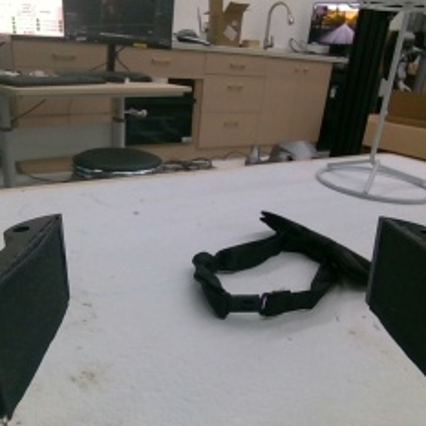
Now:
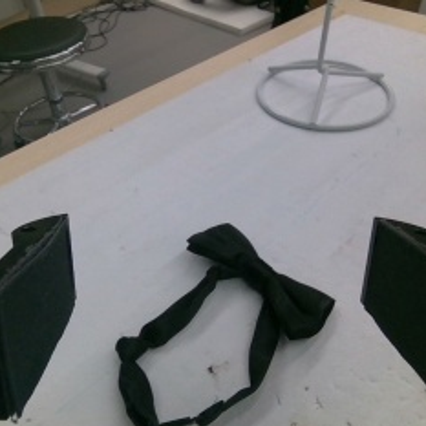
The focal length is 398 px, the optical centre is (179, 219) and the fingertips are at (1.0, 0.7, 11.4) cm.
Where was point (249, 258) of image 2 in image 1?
[312, 233]
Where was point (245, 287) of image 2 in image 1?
[305, 258]
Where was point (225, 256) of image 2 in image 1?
[292, 227]
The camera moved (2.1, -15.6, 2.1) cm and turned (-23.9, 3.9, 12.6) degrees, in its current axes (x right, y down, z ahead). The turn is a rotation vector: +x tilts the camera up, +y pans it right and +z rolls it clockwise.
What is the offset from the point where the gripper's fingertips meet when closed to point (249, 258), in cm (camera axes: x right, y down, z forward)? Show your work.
Match in image 1: (312, 233)
Lens distortion: small
With the camera's turn undone = (312, 233) rotated by (23.9, -3.9, -12.6) degrees = (274, 32)
Disparity in y = 32 - 258 = -226 px
Pixels from centre = 32 - 219 = -187 px
Depth = (focal length * move down - pixels from centre * move ahead) / disparity = (398 * (-15.6) - (-187) * 2.1) / (-226) = (-6208.8 - (-392.7)) / (-226) = -5816.1 / (-226) = 25.7 cm
Right of the camera = (x - centre x) * depth / focal length = (249 - 179) * 25.7 / 398 = 4.5 cm
Down from the camera = (y - centre y) * depth / focal length = (258 - 219) * 25.7 / 398 = 2.5 cm
Offset = (right, down, depth) - fingertips = (4.5, 2.5, 25.7) - (1.0, 0.7, 11.4) = (3.5, 1.8, 14.3) cm
Would the fingertips close on that exact spot? no
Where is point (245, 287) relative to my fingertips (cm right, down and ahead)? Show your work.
Match in image 1: (305, 258)
Lens distortion: small
With the camera's turn undone = (305, 258) rotated by (23.9, -3.9, -12.6) degrees = (269, 62)
Disparity in y = 62 - 287 = -225 px
Pixels from centre = 62 - 219 = -157 px
Depth = (focal length * move down - pixels from centre * move ahead) / disparity = (398 * (-15.6) - (-157) * 2.1) / (-225) = (-6208.8 - (-329.7)) / (-225) = -5879.1 / (-225) = 26.1 cm
Right of the camera = (x - centre x) * depth / focal length = (245 - 179) * 26.1 / 398 = 4.3 cm
Down from the camera = (y - centre y) * depth / focal length = (287 - 219) * 26.1 / 398 = 4.5 cm
Offset = (right, down, depth) - fingertips = (4.3, 4.5, 26.1) - (1.0, 0.7, 11.4) = (3.3, 3.8, 14.7) cm
Would the fingertips close on that exact spot? no
